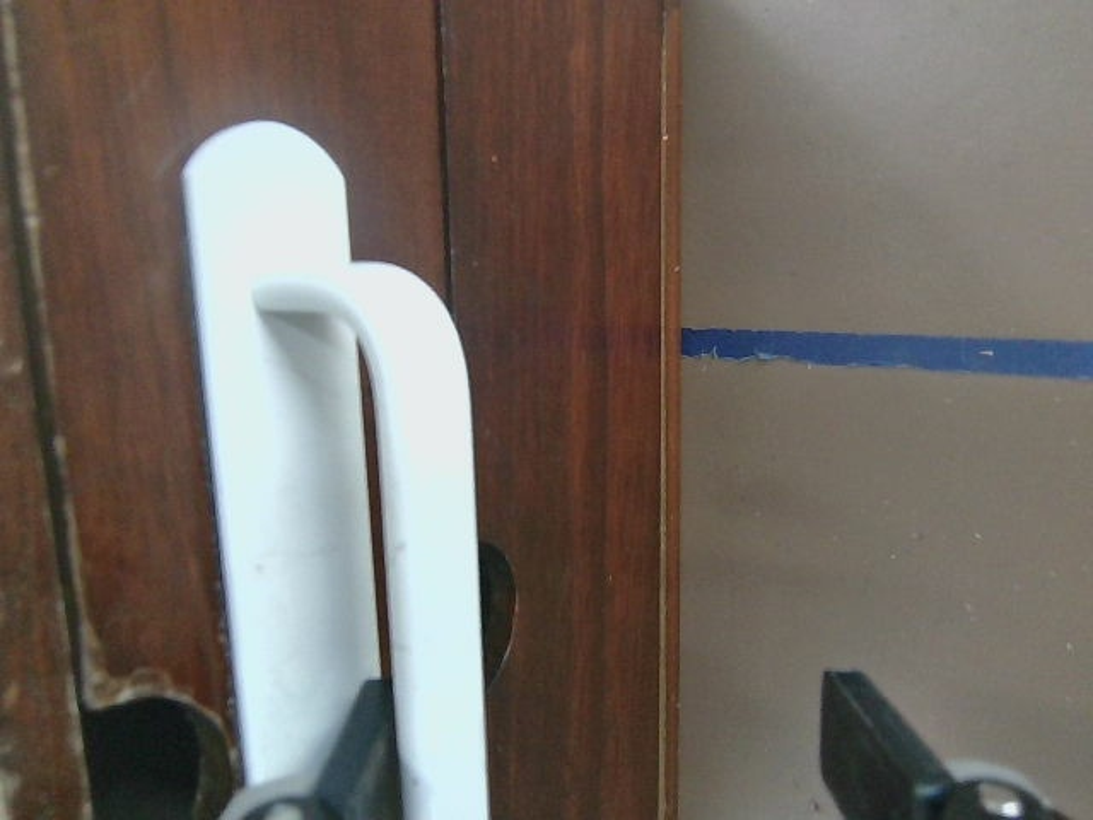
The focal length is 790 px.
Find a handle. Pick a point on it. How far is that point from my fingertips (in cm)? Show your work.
Where the fingertips would meet: at (608, 698), depth: about 16.0 cm
Handle: at (286, 308), depth: about 11.7 cm
Ahead = object depth - fingertip depth = 11.7 - 16.0 = -4.3 cm
Right of the fingertips: about -5.1 cm
Down from the fingertips: about -7.3 cm
Straight-line distance = sqrt(ahead^2 + right^2 + down^2) = sqrt((-4.3)^2 + (-5.1)^2 + (-7.3)^2) = 9.9 cm
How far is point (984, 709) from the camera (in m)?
0.226
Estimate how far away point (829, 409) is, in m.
0.238
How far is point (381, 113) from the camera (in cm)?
14.5
